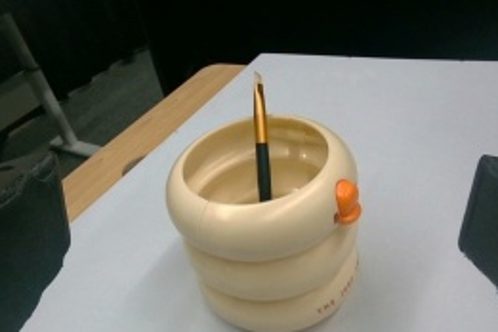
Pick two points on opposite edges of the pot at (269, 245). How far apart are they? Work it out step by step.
Actual size ≈ 12.4 cm
Edges: (191, 143), (347, 292)
Size in the image = √((347 - 191)² + (292 - 143)²) = 216 px
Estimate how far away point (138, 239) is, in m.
0.340
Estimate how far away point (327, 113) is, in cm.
43.0
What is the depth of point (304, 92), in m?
0.475
